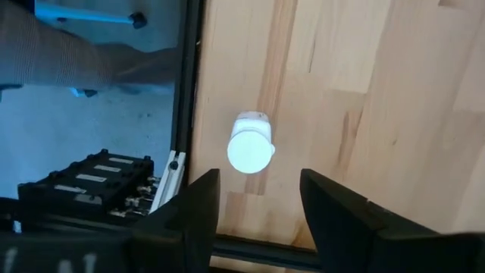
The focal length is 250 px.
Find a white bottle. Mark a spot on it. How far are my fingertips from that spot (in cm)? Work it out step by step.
Where the fingertips would meet: pixel (266, 177), depth ≈ 10.9 cm
White bottle: pixel (250, 147), depth ≈ 21.6 cm
Forward = object depth - fingertip depth = 21.6 - 10.9 = 10.7 cm
Right of the fingertips ≈ -0.4 cm
Down from the fingertips ≈ -0.8 cm
Total distance = sqrt(forward^2 + right^2 + down^2) = sqrt(10.7^2 + (-0.4)^2 + (-0.8)^2) = 10.7 cm
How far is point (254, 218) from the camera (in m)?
0.325
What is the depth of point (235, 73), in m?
0.283
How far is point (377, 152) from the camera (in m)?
0.286
